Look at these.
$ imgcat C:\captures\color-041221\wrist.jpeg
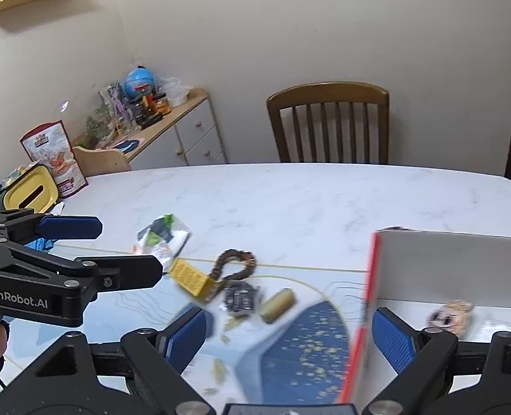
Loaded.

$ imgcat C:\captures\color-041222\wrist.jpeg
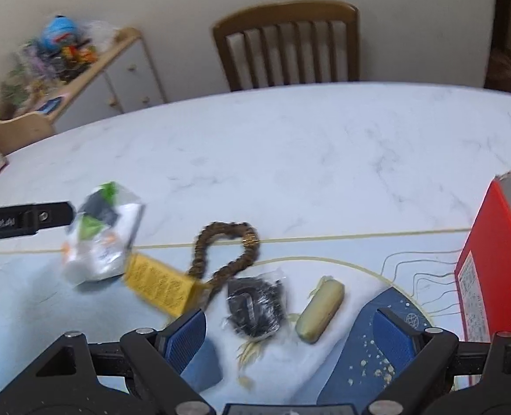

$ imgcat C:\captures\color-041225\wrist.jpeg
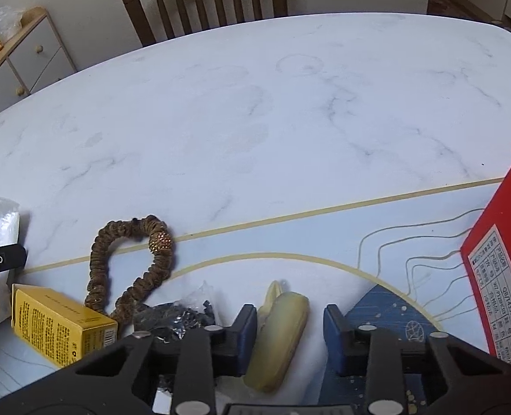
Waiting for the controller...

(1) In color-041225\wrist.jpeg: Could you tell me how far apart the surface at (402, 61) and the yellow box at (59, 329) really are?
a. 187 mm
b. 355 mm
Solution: b
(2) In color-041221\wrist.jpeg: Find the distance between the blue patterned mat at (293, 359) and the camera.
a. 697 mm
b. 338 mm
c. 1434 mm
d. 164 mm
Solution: b
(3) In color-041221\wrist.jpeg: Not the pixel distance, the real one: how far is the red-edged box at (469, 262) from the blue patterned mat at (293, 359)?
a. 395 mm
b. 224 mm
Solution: b
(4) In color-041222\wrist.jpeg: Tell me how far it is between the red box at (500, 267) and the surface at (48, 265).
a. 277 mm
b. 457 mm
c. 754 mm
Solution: b
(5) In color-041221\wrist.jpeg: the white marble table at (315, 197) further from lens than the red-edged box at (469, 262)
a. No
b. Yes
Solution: b
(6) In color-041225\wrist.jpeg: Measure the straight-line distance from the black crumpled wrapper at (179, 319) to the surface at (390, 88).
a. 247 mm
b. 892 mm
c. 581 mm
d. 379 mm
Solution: a
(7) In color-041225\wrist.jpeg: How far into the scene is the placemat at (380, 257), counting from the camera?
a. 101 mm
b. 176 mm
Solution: b
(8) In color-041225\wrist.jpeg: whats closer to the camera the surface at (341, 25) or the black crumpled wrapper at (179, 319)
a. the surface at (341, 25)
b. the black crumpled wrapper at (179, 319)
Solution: b
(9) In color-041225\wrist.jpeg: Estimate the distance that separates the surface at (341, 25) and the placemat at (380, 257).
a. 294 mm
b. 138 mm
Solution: a
